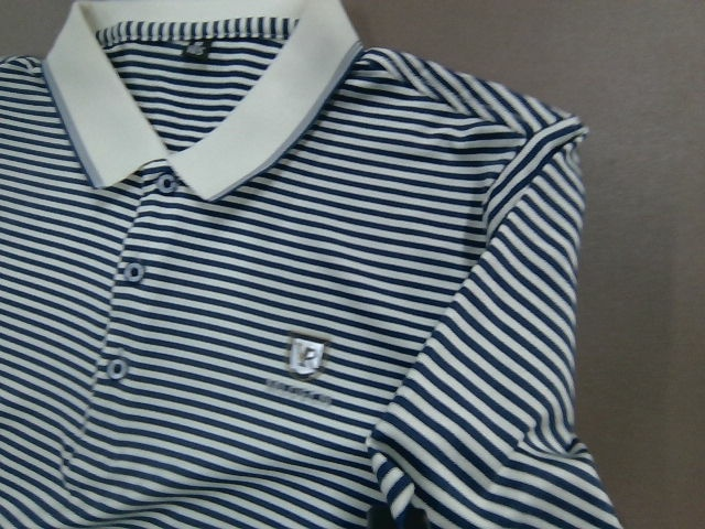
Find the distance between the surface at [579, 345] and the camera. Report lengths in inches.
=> 8.5 in.
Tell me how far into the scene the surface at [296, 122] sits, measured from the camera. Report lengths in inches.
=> 10.3 in.
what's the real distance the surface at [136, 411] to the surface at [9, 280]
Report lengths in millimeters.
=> 107 mm.
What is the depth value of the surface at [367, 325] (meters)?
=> 0.233 m.
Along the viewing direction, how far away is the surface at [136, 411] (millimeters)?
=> 248 mm.
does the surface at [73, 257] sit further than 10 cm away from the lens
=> Yep.
